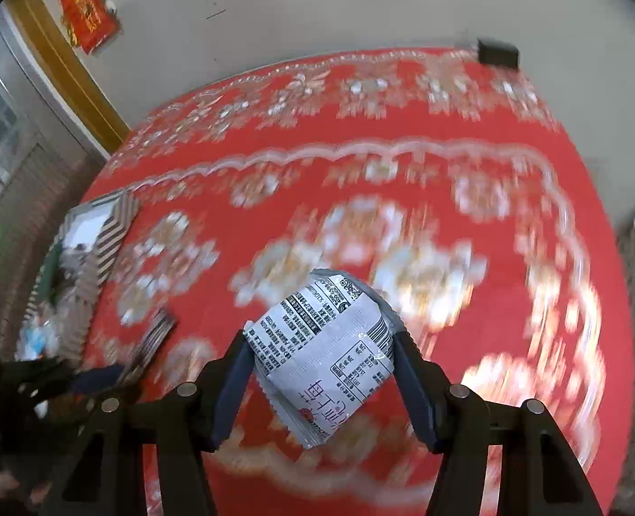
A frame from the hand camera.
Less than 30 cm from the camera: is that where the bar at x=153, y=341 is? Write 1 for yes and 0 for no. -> 1
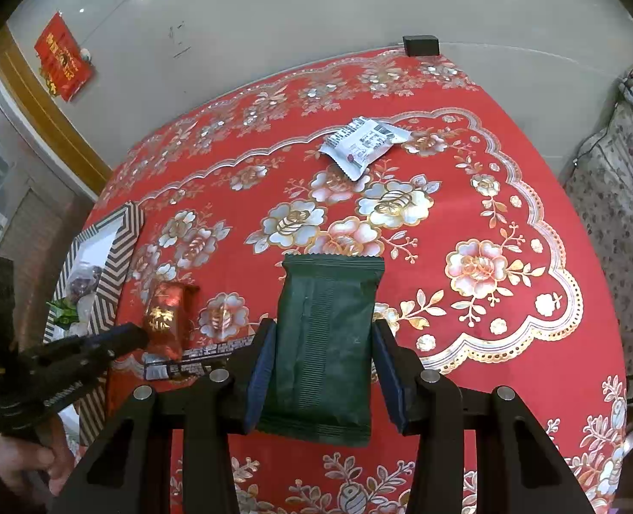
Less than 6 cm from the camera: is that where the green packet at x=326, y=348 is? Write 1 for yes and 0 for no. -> 0
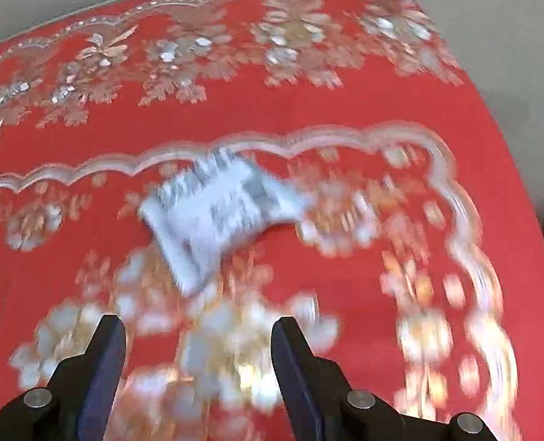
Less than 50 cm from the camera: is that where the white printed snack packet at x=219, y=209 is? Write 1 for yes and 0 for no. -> 1
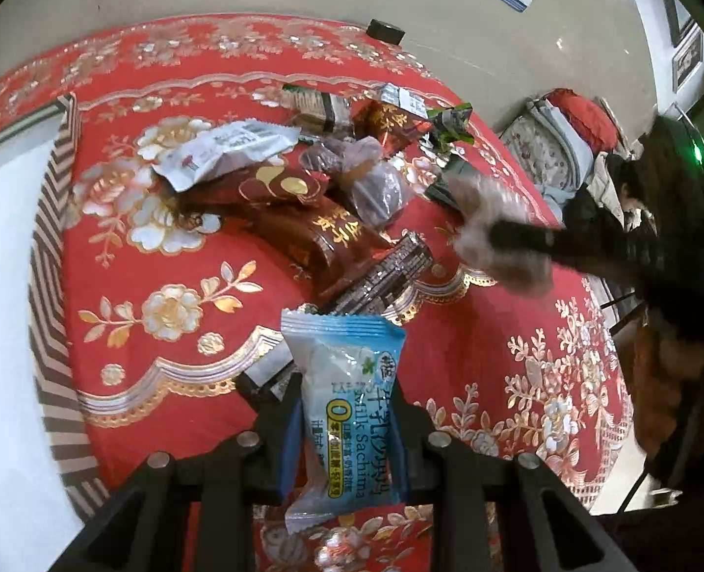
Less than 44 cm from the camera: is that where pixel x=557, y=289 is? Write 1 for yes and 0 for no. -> 1
